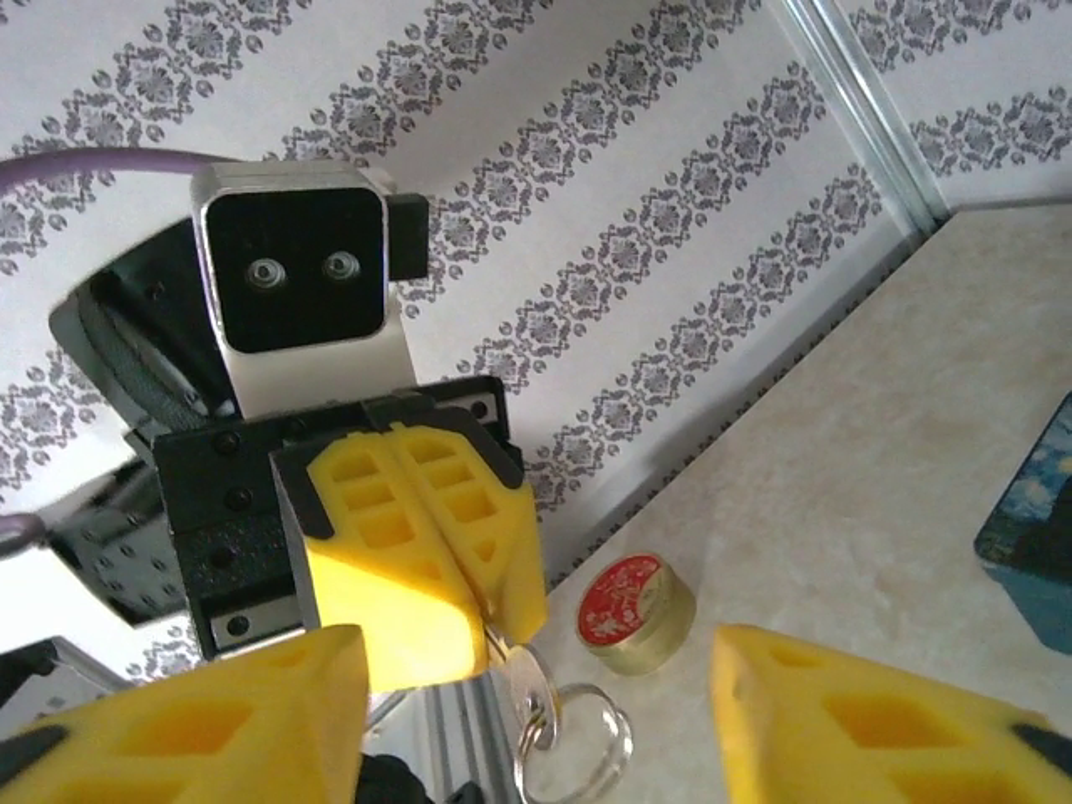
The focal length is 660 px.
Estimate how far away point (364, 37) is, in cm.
60.8
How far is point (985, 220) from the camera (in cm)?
66.9
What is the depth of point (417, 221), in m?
0.175
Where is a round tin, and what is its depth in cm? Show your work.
Pixel: (639, 610)
Endpoints: (595, 654), (674, 575)
Span in pixels = sqrt((674 - 595)**2 + (654 - 575)**2) = 112 px
True span ~ 9.0 cm
Depth = focal length * true span / span in pixels = 660 * 9.0 / 112 = 53.0 cm
